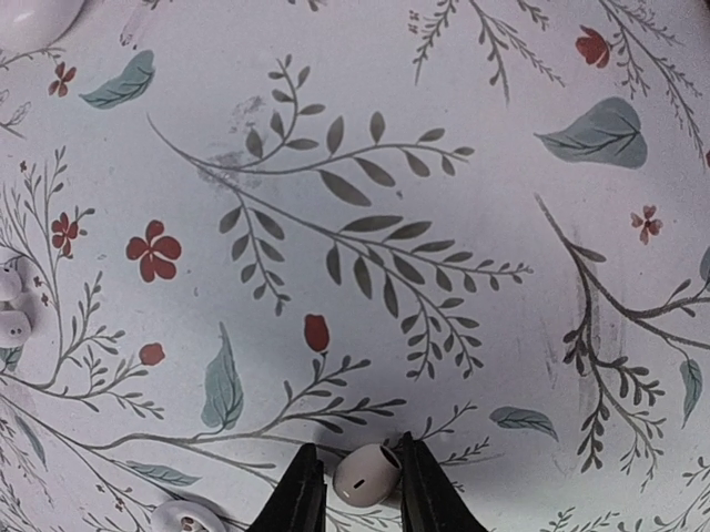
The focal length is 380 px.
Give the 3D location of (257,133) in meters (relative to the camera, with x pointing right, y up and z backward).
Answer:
(-0.023, 0.031, -0.084)

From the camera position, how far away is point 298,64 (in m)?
0.081

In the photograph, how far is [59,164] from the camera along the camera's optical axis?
88 mm

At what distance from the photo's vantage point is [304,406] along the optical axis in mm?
93

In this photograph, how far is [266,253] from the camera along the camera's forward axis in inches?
3.47

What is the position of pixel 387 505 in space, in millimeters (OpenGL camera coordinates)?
(9, -72, -97)

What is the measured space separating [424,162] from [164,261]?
6.9cm

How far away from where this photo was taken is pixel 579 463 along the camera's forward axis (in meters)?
0.092

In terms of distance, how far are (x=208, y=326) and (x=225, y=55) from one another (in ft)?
0.228

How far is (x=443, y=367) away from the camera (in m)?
0.090

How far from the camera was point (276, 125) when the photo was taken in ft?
0.275

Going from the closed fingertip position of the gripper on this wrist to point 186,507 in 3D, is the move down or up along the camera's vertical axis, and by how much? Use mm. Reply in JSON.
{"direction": "down", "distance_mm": 27}

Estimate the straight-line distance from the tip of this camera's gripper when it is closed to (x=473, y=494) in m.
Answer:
0.037

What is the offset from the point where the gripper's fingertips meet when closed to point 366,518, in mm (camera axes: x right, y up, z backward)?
(2, -26, -5)

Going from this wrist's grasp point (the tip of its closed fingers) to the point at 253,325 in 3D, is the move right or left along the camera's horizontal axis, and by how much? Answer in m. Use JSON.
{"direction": "left", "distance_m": 0.027}

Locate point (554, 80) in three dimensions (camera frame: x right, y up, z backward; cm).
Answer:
(4.9, 4.6, -7.8)

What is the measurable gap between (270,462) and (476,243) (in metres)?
0.082

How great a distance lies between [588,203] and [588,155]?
12 millimetres

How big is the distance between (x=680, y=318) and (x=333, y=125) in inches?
4.46

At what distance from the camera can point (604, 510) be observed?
94mm

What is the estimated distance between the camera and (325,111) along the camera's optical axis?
8.3cm
